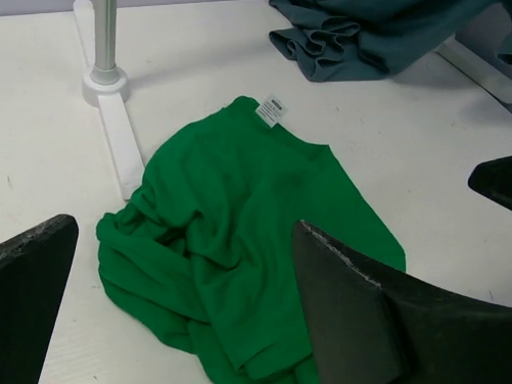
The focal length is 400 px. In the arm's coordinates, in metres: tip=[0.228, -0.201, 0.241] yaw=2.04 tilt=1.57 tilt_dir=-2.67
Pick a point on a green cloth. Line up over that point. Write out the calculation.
Green cloth: at (195, 259)
Where the gripper would land: (142, 381)
Offset right in the image ≈ 0.036 m
Offset up in the image ≈ 0.091 m
Image right, in the arm's axes = (cos(yaw), sin(yaw)) = (cos(2.04), sin(2.04)) = (-0.452, 0.892)
Image up, in the arm's axes = (-sin(yaw), cos(yaw)) = (-0.892, -0.452)
Move = offset right × image right + offset up × image up = 0.036 × (-0.452, 0.892) + 0.091 × (-0.892, -0.452) = (-0.097, -0.009) m
Target = tip + move = (0.228, -0.201) + (-0.097, -0.009) = (0.131, -0.210) m
Distance to move = √((-0.097)² + (-0.009)²) = 0.097 m
Lined up before moving (within 0.02 m)? 0.097 ≥ 0.02, so no
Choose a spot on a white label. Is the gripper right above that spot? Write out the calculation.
White label: at (271, 111)
Where the gripper would land: (142, 381)
Offset right in the image ≈ 0.129 m
Offset up in the image ≈ 0.307 m
Image right, in the arm's axes = (cos(yaw), sin(yaw)) = (cos(2.04), sin(2.04)) = (-0.452, 0.892)
Image up, in the arm's axes = (-sin(yaw), cos(yaw)) = (-0.892, -0.452)
Move = offset right × image right + offset up × image up = 0.129 × (-0.452, 0.892) + 0.307 × (-0.892, -0.452) = (-0.332, -0.024) m
Target = tip + move = (0.228, -0.201) + (-0.332, -0.024) = (-0.104, -0.225) m
Distance to move = √((-0.332)² + (-0.024)²) = 0.333 m
Lined up (within 0.02 m)? 0.333 ≥ 0.02, so no
